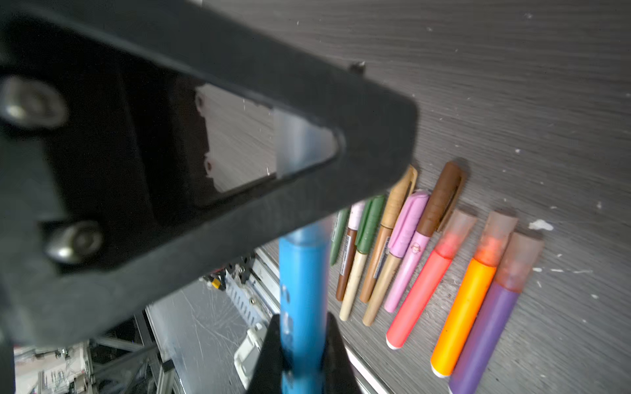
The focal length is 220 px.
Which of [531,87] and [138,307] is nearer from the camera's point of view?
[138,307]

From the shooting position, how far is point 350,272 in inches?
9.28

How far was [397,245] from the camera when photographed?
0.199 metres

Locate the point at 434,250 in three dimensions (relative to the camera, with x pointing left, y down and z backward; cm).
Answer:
(-10.9, 4.0, -18.0)

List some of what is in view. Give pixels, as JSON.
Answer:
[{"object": "blue pen", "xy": [302, 273]}]

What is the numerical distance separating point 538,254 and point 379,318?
0.446 feet

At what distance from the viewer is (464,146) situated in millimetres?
173

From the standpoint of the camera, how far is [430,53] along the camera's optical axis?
7.30 inches

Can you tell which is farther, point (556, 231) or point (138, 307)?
point (556, 231)

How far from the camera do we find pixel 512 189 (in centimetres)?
15.6

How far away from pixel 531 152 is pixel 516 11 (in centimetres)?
9.1

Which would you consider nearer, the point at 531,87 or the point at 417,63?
the point at 531,87

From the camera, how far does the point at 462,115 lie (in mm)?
173

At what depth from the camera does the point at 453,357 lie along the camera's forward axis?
0.174 metres

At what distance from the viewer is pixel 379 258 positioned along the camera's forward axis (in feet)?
0.696

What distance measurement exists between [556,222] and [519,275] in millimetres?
39

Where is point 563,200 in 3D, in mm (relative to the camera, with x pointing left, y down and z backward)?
(-167, 1, -141)

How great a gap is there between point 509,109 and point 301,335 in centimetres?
19.7
